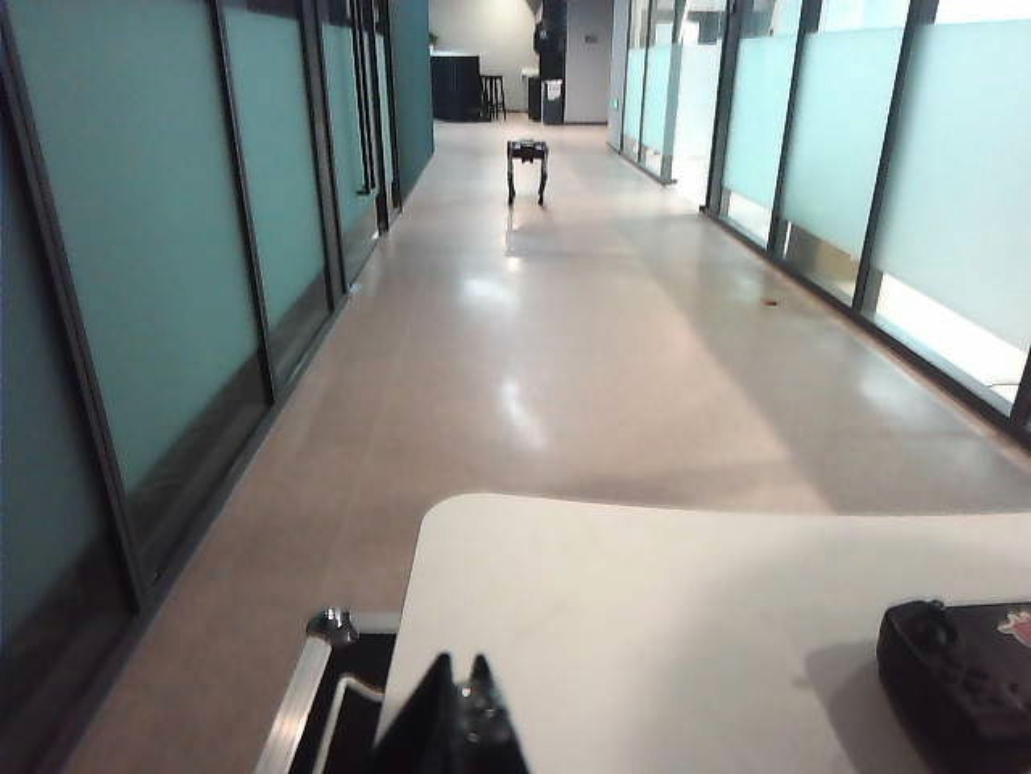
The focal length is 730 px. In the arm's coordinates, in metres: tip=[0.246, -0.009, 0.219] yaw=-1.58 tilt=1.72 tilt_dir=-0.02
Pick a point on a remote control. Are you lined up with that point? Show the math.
Remote control: at (964, 676)
Where the gripper would land if lowered straight down: below the image
Offset right in the image ~ 0.235 m
Offset up in the image ~ 0.240 m
Image right, in the arm's axes = (cos(yaw), sin(yaw)) = (cos(-1.58), sin(-1.58)) = (-0.009, -1.000)
Image up, in the arm's axes = (-sin(yaw), cos(yaw)) = (1.000, -0.009)
Move = offset right * image right + offset up * image up = 0.235 * (-0.009, -1.000) + 0.240 * (1.000, -0.009) = (0.238, -0.237) m
New position = tip + move = (0.246, -0.009) + (0.238, -0.237) = (0.484, -0.246) m
Length of the move = sqrt(0.238**2 + (-0.237)**2) = 0.336 m
Lined up (within 0.02 m)? 0.336 >= 0.02, so no
